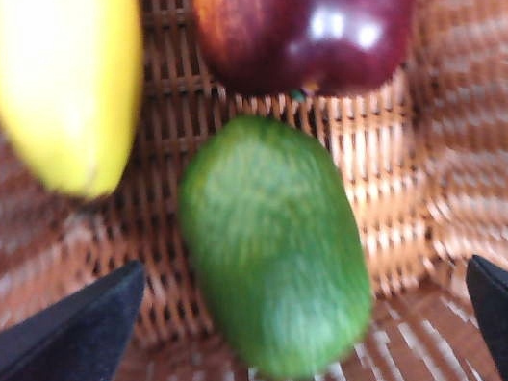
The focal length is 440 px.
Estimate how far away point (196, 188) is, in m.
0.123
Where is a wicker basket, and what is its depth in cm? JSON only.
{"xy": [493, 126], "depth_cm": 14.9}
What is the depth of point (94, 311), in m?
0.098
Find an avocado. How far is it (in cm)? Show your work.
Pixel: (276, 245)
Edge pixels: (231, 120), (318, 373)
Size in pixels = √((318 − 231)² + (373 − 120)²) = 268 px
True size ≈ 7.7 cm
Distance = focal length × true size ÷ size in pixels = 440 × 7.7 ÷ 268 = 12.6 cm
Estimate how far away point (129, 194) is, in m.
0.162
